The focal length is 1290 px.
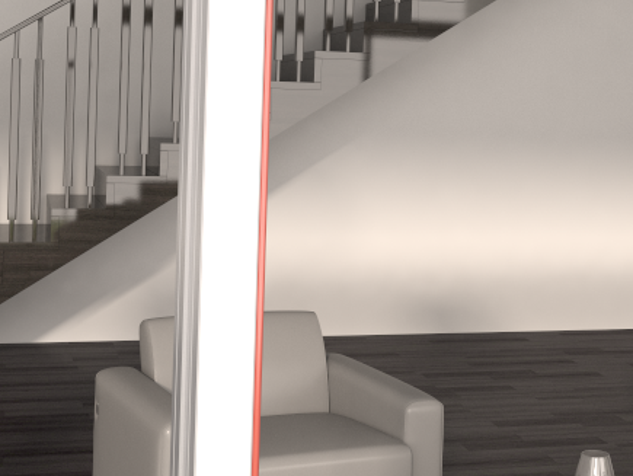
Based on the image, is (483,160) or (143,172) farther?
(483,160)

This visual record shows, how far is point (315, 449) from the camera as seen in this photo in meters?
4.04

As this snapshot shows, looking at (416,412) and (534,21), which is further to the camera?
(534,21)

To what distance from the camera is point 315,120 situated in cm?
814

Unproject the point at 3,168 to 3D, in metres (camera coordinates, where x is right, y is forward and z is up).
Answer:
(-1.83, 7.75, 0.42)

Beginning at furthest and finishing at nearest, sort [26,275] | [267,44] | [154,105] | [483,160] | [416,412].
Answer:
[483,160], [154,105], [26,275], [416,412], [267,44]

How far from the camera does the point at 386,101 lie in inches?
324

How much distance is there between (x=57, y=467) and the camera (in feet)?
17.4

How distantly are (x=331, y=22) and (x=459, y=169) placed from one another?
1726 millimetres

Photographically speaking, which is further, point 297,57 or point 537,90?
point 537,90

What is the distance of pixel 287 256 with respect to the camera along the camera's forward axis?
26.9ft

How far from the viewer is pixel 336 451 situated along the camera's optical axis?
403 cm

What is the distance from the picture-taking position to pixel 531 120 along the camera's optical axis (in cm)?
846

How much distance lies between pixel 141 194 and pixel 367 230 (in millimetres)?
1836

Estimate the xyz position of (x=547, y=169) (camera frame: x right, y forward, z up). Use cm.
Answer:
(155, 853, 45)

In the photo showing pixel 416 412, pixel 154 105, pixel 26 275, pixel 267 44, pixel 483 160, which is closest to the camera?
pixel 267 44

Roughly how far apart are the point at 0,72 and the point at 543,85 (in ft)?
11.3

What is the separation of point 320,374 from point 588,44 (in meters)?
4.57

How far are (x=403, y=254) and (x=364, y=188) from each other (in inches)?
19.9

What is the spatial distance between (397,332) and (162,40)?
7.86 feet

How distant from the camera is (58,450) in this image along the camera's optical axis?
18.2 ft

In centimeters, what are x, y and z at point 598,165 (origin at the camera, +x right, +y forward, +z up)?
(191, 861, 49)

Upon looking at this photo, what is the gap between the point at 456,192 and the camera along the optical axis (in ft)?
27.6
